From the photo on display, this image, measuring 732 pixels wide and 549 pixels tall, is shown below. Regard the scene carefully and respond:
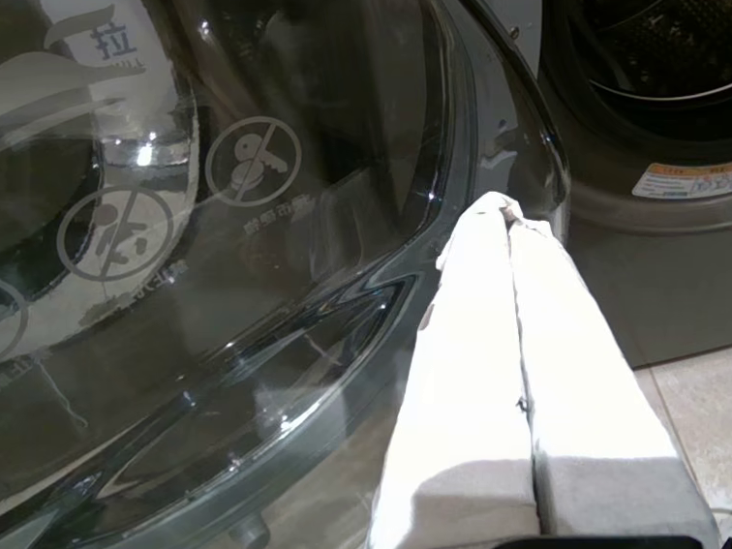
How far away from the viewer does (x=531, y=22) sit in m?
0.391

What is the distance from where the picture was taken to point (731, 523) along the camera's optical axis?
0.723 meters

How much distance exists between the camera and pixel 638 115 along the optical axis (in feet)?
1.981

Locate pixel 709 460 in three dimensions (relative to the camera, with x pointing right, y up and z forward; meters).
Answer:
(0.451, -0.246, 0.781)

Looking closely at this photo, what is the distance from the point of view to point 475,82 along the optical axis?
375 millimetres

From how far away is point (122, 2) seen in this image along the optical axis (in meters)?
0.401

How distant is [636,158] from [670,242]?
0.115 metres

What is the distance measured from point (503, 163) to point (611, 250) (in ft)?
0.915

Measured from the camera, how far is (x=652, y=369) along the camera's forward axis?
0.876 meters

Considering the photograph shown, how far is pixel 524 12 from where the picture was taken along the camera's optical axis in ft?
1.251

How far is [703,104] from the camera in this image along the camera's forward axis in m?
0.651

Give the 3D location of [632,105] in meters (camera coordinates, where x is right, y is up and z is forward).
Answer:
(0.275, 0.176, 0.620)

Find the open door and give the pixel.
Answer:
(120, 199)
